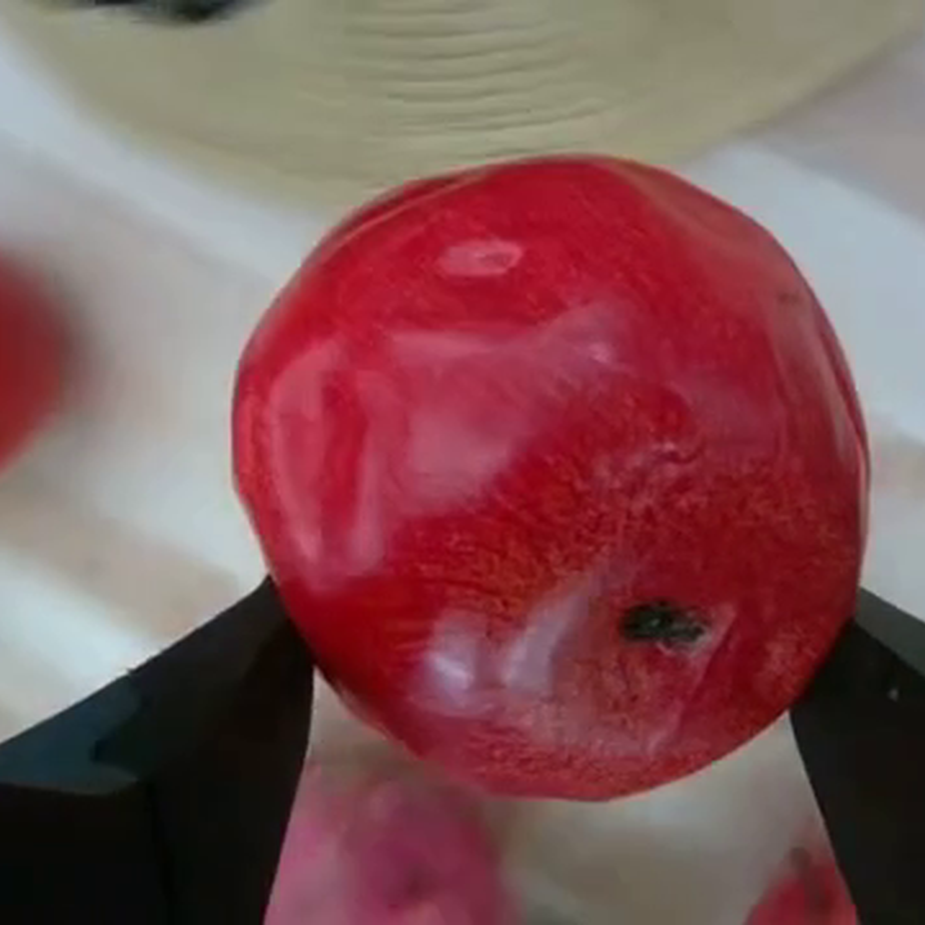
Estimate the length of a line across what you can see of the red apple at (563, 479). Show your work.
Physical size ≈ 6.6 cm
Endpoints: (440, 177), (684, 774)
Size in pixels = √((684 − 440)² + (774 − 177)²) = 645 px
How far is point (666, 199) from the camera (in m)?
0.080
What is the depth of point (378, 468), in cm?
7.6
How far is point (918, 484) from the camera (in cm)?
21.8
